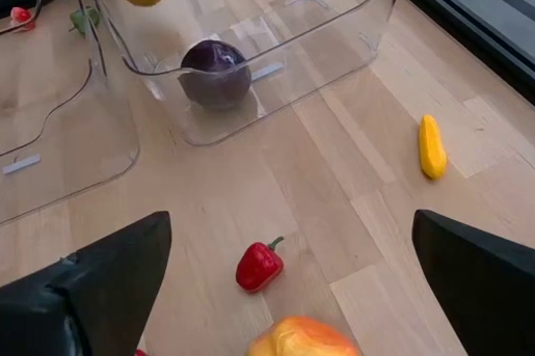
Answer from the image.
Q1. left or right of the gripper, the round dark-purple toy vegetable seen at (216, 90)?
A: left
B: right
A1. A

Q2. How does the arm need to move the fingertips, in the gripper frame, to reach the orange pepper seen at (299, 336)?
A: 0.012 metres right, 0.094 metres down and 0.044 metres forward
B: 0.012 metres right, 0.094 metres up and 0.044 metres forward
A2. A

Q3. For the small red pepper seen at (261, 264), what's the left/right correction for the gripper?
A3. 0.008 metres left

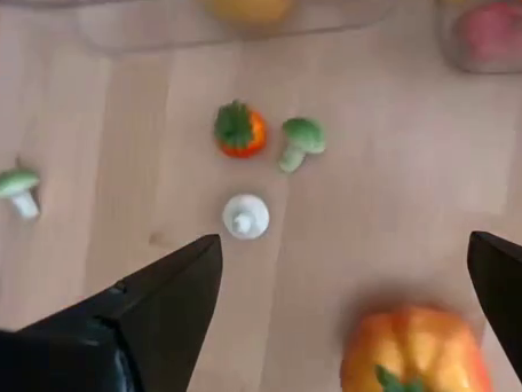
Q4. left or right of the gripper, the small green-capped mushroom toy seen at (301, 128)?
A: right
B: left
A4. B

